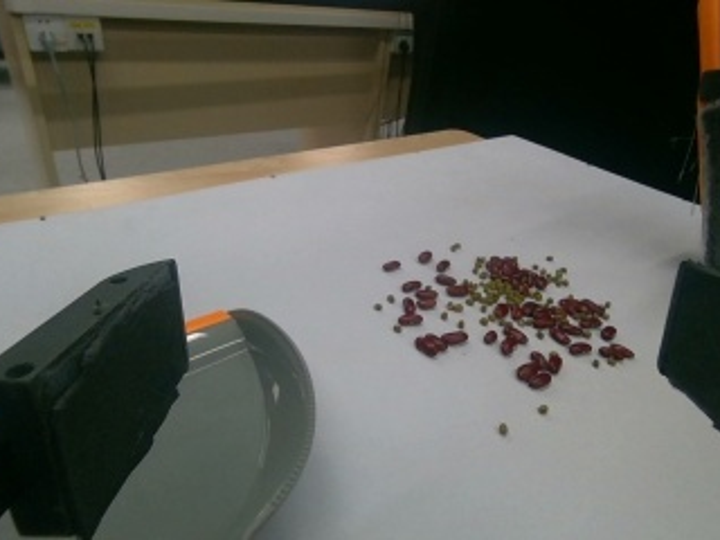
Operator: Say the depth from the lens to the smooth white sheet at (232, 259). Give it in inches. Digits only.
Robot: 13.8
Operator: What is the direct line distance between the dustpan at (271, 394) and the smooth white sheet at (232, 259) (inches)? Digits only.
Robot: 5.5
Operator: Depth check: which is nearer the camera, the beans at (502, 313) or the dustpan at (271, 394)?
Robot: dustpan
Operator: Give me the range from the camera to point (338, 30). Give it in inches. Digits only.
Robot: 63.7
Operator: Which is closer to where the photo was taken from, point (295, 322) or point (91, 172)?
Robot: point (295, 322)
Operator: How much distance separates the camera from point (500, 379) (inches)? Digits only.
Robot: 10.6
